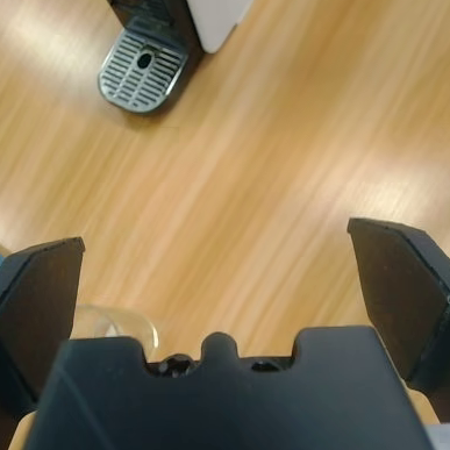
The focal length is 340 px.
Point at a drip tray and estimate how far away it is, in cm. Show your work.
Pixel: (142, 69)
Edges: (123, 107), (155, 41)
Apparent size = √((155 - 123)² + (107 - 41)²) = 73 px
Physical size ≈ 7.3 cm
Depth = focal length × physical size / apparent size = 340 × 7.3 / 73 = 34.0 cm
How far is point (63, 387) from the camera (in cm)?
5.1
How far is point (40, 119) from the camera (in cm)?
39.0
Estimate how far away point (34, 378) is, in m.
0.086
